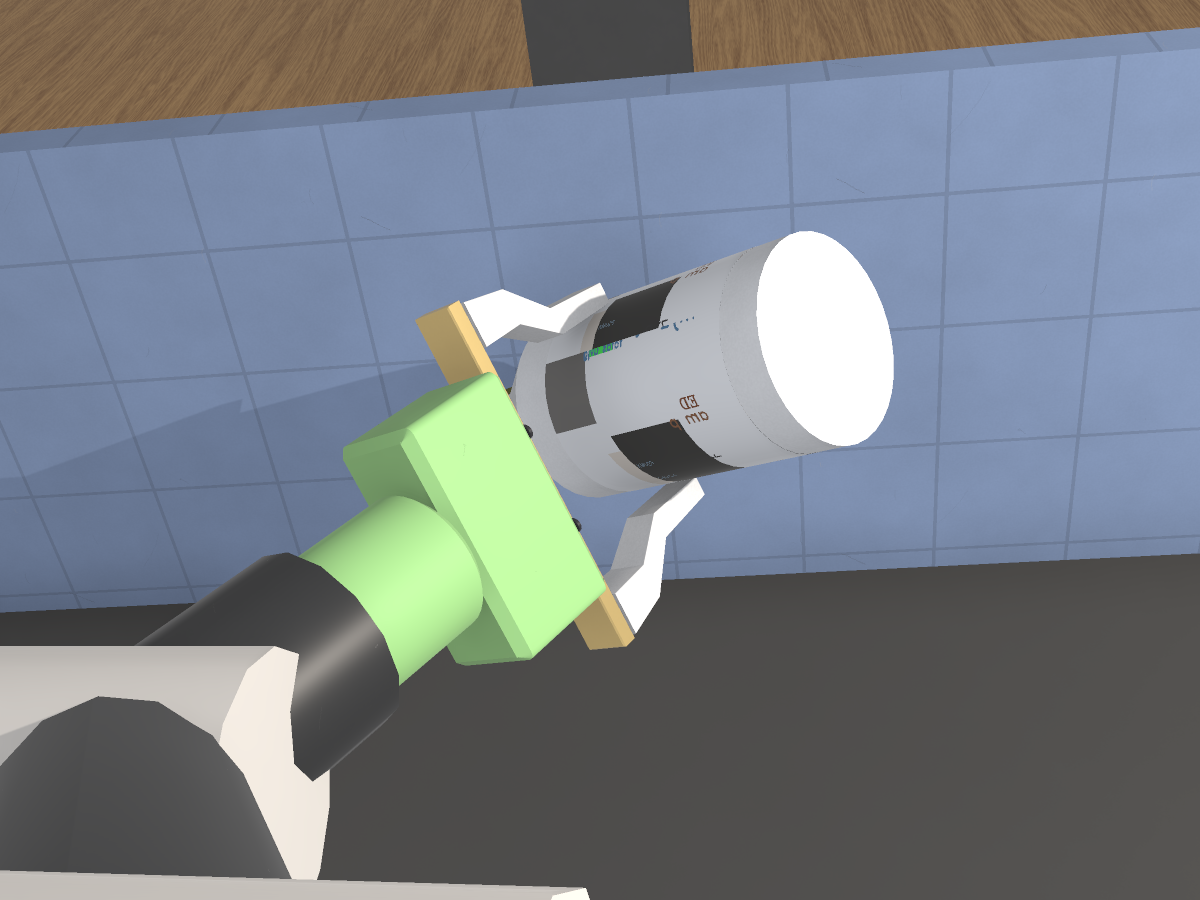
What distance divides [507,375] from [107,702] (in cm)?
28.2

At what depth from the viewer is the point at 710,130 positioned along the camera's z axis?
0.500 m

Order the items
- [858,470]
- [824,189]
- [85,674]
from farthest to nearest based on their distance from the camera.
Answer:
[858,470] → [824,189] → [85,674]

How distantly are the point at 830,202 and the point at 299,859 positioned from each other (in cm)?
30.3

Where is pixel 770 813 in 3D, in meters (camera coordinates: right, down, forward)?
(0.063, 0.134, 0.512)

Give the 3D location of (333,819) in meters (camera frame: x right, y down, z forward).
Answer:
(-0.103, 0.142, 0.533)

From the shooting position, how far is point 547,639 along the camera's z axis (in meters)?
0.418

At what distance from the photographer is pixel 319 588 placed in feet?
1.191

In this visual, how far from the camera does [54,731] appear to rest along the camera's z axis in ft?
0.942

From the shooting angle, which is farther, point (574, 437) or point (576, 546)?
point (574, 437)

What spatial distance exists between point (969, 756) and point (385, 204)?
0.304 metres

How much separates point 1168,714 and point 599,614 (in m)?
0.235

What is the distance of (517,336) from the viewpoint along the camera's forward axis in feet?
1.510

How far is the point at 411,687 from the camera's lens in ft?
1.926

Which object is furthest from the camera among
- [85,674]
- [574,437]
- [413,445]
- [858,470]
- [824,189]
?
[858,470]

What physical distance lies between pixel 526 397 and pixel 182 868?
1.080 feet

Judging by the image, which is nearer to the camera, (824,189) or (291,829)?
(291,829)

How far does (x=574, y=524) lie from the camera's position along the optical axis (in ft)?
1.433

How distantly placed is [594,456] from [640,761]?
136mm

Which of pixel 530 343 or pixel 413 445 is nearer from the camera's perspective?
pixel 413 445

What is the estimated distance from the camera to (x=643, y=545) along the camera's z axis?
47.1cm

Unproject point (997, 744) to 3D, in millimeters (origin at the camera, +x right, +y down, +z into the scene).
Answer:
(151, 112, 526)

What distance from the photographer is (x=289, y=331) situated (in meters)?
0.559
